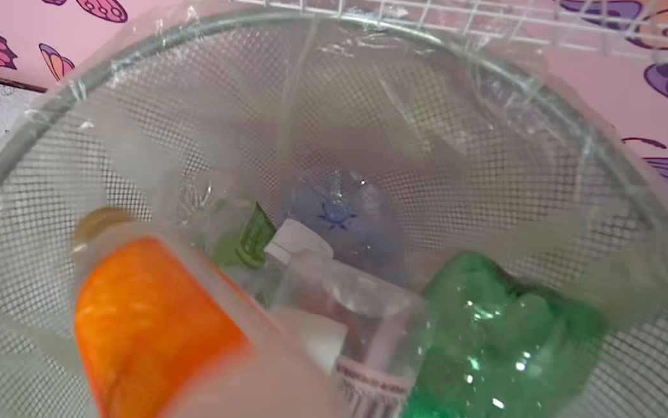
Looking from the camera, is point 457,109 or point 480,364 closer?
point 480,364

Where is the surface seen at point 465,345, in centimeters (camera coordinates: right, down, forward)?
(4.6, 4.7, 17.7)

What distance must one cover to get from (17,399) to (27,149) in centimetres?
9.5

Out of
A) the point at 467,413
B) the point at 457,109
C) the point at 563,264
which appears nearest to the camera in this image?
the point at 467,413

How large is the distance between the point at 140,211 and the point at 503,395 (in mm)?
182

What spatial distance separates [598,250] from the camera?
18.5cm

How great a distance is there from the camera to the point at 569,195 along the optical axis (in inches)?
7.51

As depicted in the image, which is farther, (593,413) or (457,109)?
(457,109)

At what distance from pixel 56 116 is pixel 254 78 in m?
0.100

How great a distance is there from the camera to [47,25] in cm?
42.2

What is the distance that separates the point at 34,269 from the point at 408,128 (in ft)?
0.627

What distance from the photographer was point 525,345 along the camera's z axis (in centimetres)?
17.8

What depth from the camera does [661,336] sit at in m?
0.167

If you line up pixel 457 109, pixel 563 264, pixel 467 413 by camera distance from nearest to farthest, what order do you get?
pixel 467 413, pixel 563 264, pixel 457 109

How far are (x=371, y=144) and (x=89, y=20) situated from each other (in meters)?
0.344

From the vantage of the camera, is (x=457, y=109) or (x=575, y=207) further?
(x=457, y=109)

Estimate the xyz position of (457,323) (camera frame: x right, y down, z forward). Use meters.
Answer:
(0.043, 0.040, 0.179)

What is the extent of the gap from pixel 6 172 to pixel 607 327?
0.766 feet

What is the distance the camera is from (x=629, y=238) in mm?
177

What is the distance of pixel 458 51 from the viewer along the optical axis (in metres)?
0.201

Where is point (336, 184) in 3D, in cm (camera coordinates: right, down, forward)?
(-0.1, -1.3, 26.8)

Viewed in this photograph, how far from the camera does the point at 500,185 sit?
0.215 m

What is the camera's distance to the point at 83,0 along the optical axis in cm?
38.6
